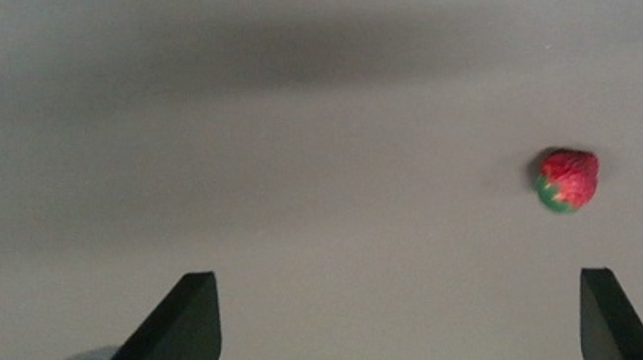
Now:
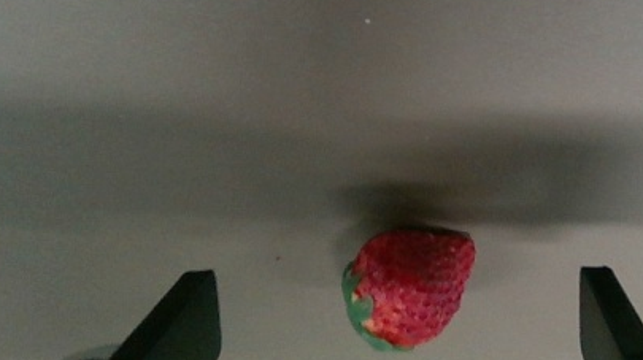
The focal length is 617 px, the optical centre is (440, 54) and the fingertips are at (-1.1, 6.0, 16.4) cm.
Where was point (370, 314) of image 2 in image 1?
[558, 191]
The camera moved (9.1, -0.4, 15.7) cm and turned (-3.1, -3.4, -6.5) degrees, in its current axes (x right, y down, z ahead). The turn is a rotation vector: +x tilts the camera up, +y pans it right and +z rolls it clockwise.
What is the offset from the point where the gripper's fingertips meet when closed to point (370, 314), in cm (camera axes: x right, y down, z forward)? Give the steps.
In image 1: (558, 191)
Lens distortion: small
Without the rotation = (558, 191) rotated by (3.1, 3.4, 6.5) degrees = (580, 172)
Shift in x = 580 - 370 = 210 px
Pixels from centre = 580 - 440 = 140 px
Depth = (focal length * move right - pixels from centre * move ahead) / shift = (617 * 9.1 - 140 * 15.7) / 210 = (5614.7 - 2198) / 210 = 3416.7 / 210 = 16.3 cm
Right of the camera = (x - centre x) * depth / focal length = (370 - 440) * 16.3 / 617 = -1.8 cm
Down from the camera = (y - centre y) * depth / focal length = (314 - 54) * 16.3 / 617 = 6.9 cm
Offset = (right, down, depth) - fingertips = (-1.8, 6.9, 16.3) - (-1.1, 6.0, 16.4) = (-0.7, 0.9, -0.1) cm
Between the fingers? yes
